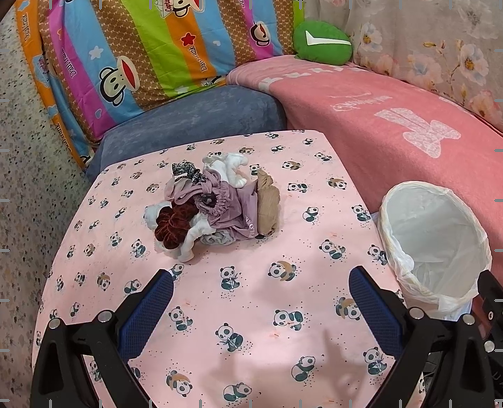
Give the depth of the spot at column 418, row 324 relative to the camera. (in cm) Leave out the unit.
5.3

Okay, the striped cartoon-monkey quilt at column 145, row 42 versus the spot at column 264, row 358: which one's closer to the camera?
spot at column 264, row 358

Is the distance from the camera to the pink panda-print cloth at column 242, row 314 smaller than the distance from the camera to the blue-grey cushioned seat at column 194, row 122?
Yep.

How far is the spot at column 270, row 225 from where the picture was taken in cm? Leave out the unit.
28.7

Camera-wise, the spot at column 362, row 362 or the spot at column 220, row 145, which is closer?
spot at column 362, row 362

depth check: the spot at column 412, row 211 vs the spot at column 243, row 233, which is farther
spot at column 412, row 211

